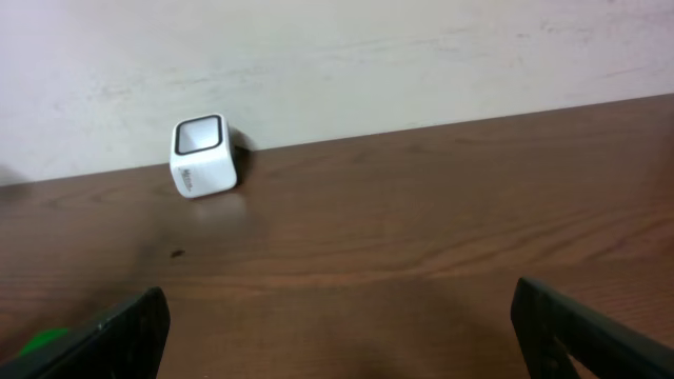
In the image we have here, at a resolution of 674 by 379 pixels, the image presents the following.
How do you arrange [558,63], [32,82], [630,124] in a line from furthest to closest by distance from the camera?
[32,82]
[558,63]
[630,124]

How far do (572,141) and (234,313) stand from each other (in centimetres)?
49.3

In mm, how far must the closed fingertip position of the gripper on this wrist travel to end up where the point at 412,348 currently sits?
192

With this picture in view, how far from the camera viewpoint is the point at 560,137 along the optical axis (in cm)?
49.2

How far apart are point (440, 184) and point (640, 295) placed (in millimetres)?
220

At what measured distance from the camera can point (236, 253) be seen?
387mm

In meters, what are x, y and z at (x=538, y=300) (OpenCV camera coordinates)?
(0.049, 0.027, 0.081)

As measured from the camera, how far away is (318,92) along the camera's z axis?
573 mm

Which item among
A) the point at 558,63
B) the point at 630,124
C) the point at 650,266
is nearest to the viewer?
the point at 650,266

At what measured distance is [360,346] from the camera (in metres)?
0.264

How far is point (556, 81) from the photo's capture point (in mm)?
552

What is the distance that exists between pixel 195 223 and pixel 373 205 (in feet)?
0.773

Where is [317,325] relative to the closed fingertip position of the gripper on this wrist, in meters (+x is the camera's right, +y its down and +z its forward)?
(-0.014, 0.081, 0.193)

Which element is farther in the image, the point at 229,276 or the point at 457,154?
the point at 457,154

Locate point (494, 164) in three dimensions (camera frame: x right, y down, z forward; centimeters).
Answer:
(21.7, -3.1, 46.0)

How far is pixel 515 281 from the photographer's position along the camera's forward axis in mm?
292

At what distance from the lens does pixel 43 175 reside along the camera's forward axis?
0.676 metres

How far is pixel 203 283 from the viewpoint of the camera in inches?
13.89

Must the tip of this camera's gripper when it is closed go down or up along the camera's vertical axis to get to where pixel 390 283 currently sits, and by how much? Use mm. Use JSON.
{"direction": "down", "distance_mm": 53}

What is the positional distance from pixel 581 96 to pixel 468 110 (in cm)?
18.6

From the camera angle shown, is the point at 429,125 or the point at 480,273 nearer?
the point at 480,273

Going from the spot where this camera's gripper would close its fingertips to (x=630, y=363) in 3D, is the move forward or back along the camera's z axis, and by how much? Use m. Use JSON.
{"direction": "back", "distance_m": 0.037}

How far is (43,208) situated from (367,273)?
1.869 ft

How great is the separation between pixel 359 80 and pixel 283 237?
303mm

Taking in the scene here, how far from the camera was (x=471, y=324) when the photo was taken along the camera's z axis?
10.43 inches

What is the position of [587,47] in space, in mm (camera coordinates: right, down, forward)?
(393, -218, 525)
